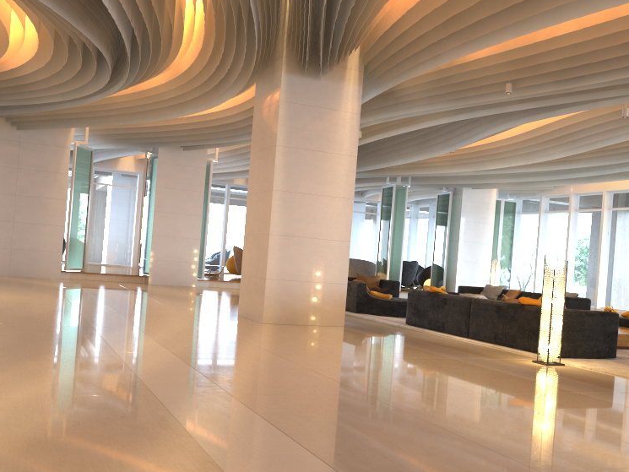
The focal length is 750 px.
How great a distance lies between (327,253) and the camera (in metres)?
10.8

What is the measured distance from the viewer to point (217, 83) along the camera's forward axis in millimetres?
12285

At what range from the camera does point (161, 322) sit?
9.58 metres

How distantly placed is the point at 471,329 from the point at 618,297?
1154cm

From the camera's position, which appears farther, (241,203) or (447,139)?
(241,203)

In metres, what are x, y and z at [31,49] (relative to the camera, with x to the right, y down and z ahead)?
(-4.67, -3.08, 12.84)

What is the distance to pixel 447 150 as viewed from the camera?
16.2 meters

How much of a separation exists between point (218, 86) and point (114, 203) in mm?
14807

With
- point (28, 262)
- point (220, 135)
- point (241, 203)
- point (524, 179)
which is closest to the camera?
point (220, 135)

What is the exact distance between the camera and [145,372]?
5673mm

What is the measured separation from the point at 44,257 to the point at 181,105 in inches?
262

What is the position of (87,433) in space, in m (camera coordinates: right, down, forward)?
(-1.12, 0.98, 3.74)

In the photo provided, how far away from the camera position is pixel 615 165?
16969 millimetres

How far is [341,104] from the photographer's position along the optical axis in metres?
10.9

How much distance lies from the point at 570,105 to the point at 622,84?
4.55 ft

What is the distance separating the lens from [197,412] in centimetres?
439

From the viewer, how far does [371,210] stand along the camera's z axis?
30224 mm

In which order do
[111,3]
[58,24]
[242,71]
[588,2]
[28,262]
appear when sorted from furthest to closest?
[28,262] → [242,71] → [58,24] → [111,3] → [588,2]

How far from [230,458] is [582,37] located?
294 inches

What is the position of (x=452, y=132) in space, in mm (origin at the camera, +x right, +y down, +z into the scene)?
(2824, -2115, 15198)

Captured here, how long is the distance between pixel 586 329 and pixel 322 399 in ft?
15.8

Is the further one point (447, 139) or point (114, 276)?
point (114, 276)

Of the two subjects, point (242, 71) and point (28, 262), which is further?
point (28, 262)
